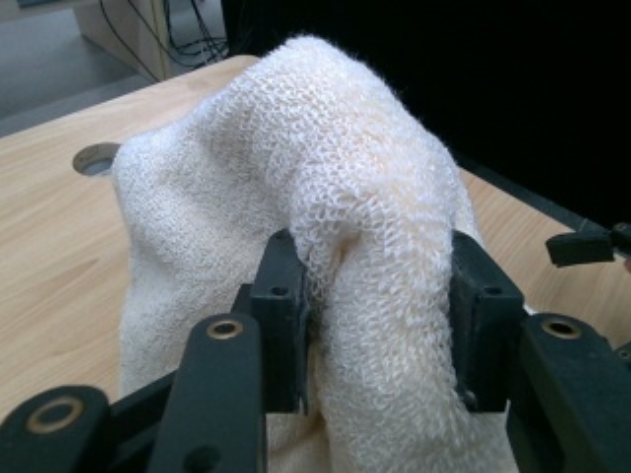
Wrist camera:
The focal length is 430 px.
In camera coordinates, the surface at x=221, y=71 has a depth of 20.3 in.
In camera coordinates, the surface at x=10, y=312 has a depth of 11.0 in.
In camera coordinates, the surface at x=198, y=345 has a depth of 2.7 in.
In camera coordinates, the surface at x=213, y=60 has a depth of 64.5 in.
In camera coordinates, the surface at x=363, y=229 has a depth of 3.4 in.
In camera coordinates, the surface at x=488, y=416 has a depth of 3.3 in.
